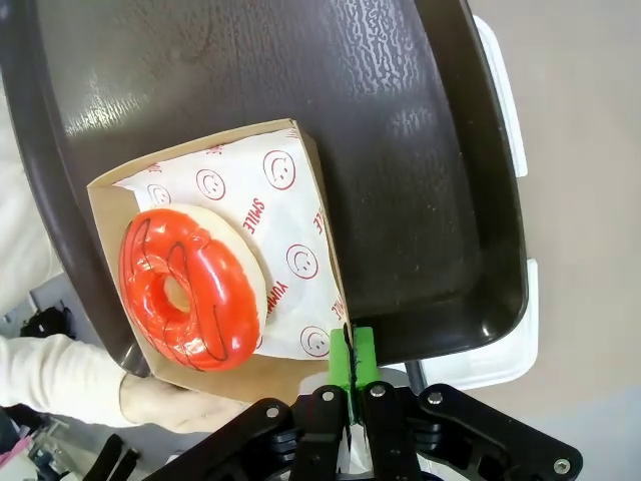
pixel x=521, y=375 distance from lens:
17 inches
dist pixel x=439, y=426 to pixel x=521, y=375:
17 inches
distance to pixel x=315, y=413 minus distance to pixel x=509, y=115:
-8 inches
